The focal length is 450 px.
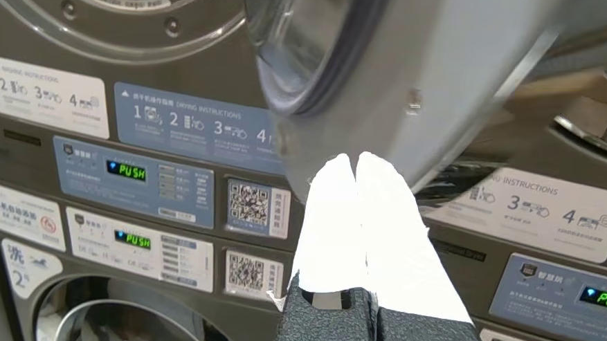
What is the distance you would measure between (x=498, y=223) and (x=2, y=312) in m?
1.121

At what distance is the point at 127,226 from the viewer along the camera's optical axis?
0.785 metres

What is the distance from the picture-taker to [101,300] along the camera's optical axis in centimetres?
90.6

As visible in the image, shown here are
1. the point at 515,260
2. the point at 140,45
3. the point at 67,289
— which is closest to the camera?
the point at 515,260

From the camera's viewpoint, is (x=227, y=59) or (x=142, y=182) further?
(x=142, y=182)

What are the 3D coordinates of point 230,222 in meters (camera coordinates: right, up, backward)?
(-0.115, -0.084, -0.727)

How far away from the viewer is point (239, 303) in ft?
2.632

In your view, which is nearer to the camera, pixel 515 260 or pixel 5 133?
pixel 515 260

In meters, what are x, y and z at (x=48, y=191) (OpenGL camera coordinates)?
(-0.447, -0.038, -0.806)

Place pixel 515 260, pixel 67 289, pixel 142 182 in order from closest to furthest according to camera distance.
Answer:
pixel 515 260 < pixel 142 182 < pixel 67 289

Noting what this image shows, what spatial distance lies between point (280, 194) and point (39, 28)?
426 millimetres

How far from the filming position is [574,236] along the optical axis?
21.07 inches

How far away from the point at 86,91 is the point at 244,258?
35.3 centimetres

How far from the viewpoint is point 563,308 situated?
1.891 ft

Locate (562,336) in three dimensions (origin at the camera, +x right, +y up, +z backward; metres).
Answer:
(0.352, -0.226, -0.594)

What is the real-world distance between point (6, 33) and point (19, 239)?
0.407 meters

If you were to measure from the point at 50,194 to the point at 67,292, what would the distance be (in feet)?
0.781

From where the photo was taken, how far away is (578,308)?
56.9cm

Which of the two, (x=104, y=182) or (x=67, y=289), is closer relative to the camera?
(x=104, y=182)

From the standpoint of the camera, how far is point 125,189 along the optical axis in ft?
2.458

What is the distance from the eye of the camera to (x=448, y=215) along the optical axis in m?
0.582

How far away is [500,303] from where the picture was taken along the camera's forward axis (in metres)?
0.606

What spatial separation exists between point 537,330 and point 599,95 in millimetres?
329
